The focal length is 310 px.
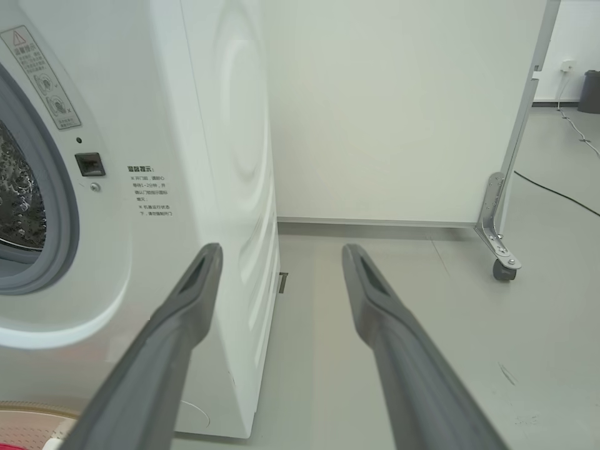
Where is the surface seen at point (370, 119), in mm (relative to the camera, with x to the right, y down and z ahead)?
(167, -260, 790)

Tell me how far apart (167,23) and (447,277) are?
83.8 centimetres

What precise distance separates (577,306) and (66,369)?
103.2cm

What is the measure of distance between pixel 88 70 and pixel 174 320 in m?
0.219

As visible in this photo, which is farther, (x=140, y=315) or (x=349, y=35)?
(x=349, y=35)

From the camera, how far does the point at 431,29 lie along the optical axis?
69.4cm

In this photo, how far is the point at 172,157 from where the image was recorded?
0.233 m

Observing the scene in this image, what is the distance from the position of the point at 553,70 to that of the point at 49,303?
352.2 cm

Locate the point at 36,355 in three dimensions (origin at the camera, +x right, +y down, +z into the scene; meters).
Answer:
(-0.355, 0.176, 0.363)

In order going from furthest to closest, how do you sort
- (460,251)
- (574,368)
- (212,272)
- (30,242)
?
(460,251) > (574,368) > (30,242) > (212,272)

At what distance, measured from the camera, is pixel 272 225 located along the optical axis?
2.385ft

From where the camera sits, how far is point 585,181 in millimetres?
1391

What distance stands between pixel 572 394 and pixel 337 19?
857 millimetres

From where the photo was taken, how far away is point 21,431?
378 millimetres

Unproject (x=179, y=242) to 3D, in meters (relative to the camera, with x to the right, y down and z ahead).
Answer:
(-0.111, 0.015, 0.270)

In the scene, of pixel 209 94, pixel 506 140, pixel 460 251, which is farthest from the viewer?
pixel 460 251

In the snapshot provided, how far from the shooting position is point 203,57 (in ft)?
0.889

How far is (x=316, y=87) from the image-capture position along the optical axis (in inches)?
29.87

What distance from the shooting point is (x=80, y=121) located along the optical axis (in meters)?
0.237

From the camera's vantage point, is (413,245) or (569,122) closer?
(413,245)

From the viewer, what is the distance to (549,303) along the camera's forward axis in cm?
76.0

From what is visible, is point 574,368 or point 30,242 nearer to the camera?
point 30,242

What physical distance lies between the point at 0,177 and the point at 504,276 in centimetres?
110.3
